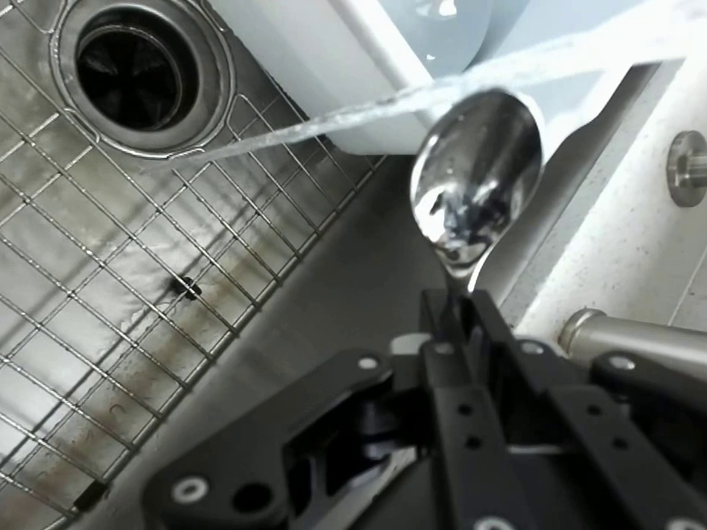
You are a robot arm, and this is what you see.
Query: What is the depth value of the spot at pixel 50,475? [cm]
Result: 35.7
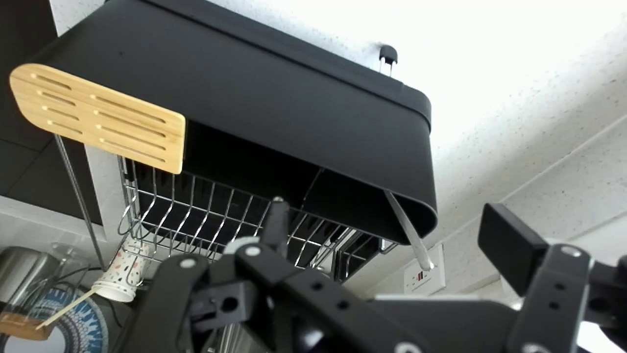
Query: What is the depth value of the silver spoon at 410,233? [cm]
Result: 28.3
